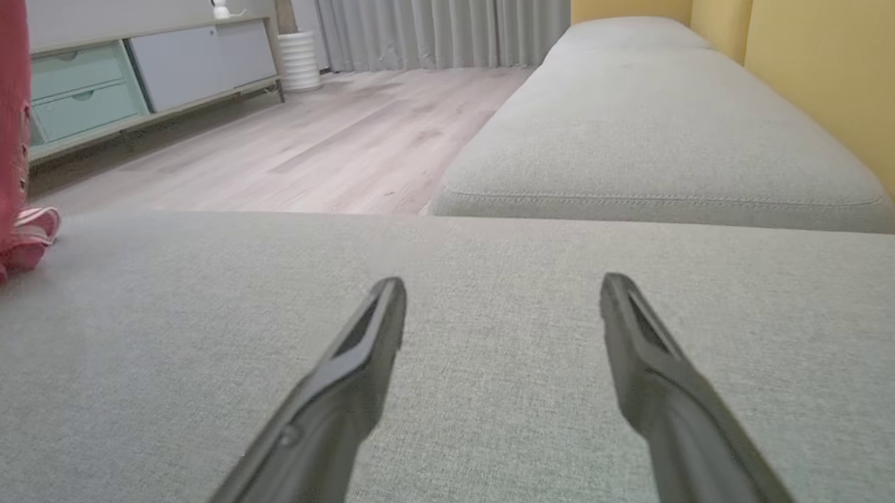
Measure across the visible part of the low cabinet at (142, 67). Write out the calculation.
Real size ≈ 35.0 cm
Edge pixels: (133, 35), (158, 119)
Apparent size = √((158 − 133)² + (119 − 35)²) = 88 px
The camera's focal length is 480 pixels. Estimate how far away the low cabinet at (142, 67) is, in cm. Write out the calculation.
Distance = focal length × real size / apparent size = 480 × 35.0 / 88 = 190.9 cm
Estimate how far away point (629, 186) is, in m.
0.55
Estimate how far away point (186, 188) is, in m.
1.69
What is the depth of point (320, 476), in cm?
6.6
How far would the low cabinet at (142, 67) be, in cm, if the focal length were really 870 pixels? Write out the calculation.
Distance = focal length × real size / apparent size = 870 × 35.0 / 88 = 346.0 cm
